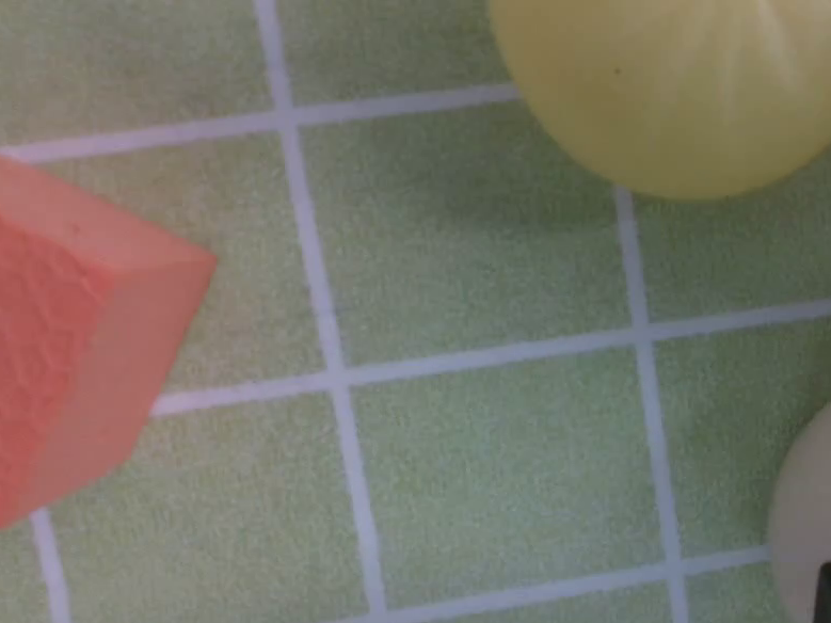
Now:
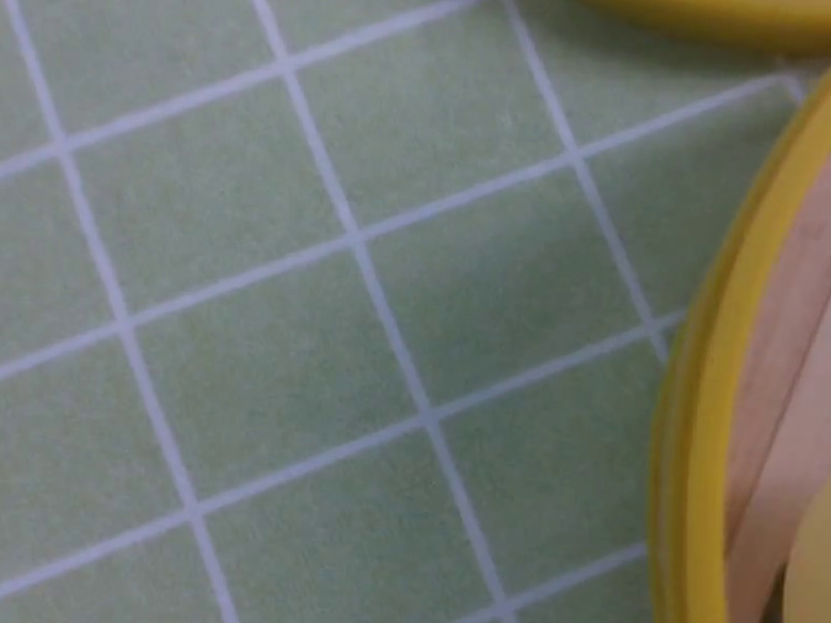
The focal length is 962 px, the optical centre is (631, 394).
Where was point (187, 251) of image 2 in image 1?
out of view
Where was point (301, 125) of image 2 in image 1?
out of view
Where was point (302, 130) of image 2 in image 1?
out of view
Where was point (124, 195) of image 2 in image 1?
out of view
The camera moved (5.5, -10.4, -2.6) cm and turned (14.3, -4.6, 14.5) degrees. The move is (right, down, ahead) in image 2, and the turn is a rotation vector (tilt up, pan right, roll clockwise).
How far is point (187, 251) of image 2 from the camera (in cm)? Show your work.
Match in image 1: out of view, so can't triangulate
Depth by eye ≈ 19.4 cm
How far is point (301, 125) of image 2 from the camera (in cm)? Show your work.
Match in image 1: out of view, so can't triangulate
Depth by eye ≈ 19.9 cm
